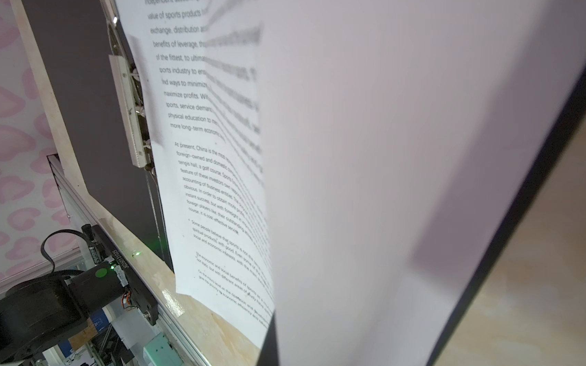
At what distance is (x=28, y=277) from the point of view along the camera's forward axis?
550 millimetres

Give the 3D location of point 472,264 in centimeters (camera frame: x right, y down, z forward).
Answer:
(6.5, 2.8, 8.6)

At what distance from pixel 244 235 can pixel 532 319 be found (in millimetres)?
140

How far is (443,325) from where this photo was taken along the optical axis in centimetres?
9.9

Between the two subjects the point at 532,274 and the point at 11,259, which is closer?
the point at 532,274

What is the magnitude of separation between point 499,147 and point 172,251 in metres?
0.25

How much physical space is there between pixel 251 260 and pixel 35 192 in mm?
644

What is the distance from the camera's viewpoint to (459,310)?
0.09 metres

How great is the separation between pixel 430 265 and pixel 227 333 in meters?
0.22

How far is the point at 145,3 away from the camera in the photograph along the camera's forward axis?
0.13 m

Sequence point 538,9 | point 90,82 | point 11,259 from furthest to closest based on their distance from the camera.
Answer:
point 11,259 → point 90,82 → point 538,9

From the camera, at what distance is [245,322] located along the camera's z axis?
0.20m

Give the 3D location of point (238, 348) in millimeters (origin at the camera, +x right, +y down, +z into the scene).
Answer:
(-56, 158, 231)

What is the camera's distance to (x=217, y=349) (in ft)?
0.87

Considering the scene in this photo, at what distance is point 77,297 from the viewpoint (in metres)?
0.33

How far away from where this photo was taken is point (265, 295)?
0.17 m

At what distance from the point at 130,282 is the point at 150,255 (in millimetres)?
121

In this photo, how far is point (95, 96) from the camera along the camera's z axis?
232mm

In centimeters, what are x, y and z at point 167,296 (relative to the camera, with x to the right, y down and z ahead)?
(-17.4, 14.7, 31.1)

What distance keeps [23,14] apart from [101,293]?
1.217 ft

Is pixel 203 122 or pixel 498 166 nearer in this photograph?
pixel 498 166

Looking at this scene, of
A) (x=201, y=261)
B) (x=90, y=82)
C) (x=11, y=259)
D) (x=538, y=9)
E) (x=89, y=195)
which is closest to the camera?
(x=538, y=9)

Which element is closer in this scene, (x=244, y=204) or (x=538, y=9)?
(x=538, y=9)
